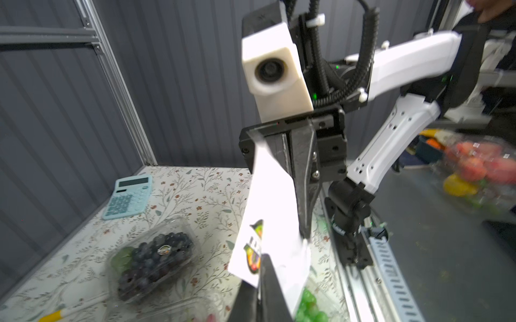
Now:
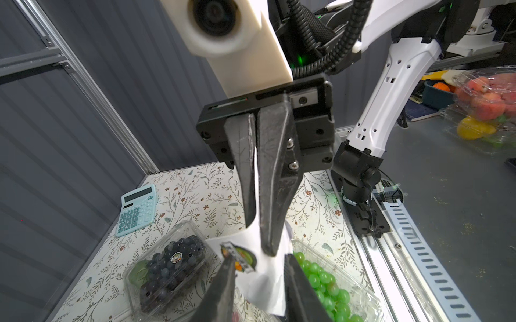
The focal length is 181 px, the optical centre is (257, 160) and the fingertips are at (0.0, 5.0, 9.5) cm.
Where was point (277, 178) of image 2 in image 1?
[307, 180]
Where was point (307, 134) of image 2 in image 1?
[325, 150]
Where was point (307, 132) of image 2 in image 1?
[325, 148]
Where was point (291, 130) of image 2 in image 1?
[315, 146]
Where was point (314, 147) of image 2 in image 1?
[330, 161]
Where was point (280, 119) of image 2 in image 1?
[308, 137]
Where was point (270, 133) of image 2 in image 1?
[301, 147]
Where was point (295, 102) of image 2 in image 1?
[316, 125]
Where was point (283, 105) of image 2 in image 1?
[309, 127]
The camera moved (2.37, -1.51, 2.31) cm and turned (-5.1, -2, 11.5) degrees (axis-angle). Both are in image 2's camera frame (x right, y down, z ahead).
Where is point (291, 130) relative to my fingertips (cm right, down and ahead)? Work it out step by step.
Same point in image 1: (315, 146)
Lens distortion: small
With the camera's turn undone = (315, 146) rotated by (5.1, 2, -11.5) degrees = (317, 117)
Shift in x = 317 − 291 = 26 px
Pixels from centre = 317 − 257 = 60 px
Depth = (focal length × move right − pixels from centre × move ahead) / shift = (181 × 2.37 − 60 × 2.31) / 26 = (428.97 − 138.6) / 26 = 290.37 / 26 = 11.2 cm
Right of the camera ≈ 2.1 cm
Down from the camera ≈ -1.7 cm
From the fingertips = (right, down, depth) − fingertips = (2.1, -1.7, 11.2) − (0.0, 5.0, 9.5) = (2.1, -6.7, 1.7) cm
Between the fingers? no
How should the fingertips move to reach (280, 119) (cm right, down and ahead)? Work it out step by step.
Same point in image 1: (308, 137)
Lens distortion: small
With the camera's turn undone = (308, 137) rotated by (5.1, 2, -11.5) degrees = (308, 109)
Shift in x = 308 − 280 = 28 px
Pixels from centre = 308 − 257 = 51 px
Depth = (focal length × move right − pixels from centre × move ahead) / shift = (181 × 2.37 − 51 × 2.31) / 28 = (428.97 − 117.81) / 28 = 311.16 / 28 = 11.1 cm
Right of the camera = (x − centre x) × depth / focal length = (280 − 257) × 11.1 / 181 = 1.4 cm
Down from the camera = (y − centre y) × depth / focal length = (119 − 160) × 11.1 / 181 = -2.5 cm
From the fingertips = (right, down, depth) − fingertips = (1.4, -2.5, 11.1) − (0.0, 5.0, 9.5) = (1.4, -7.5, 1.6) cm
Between the fingers? no
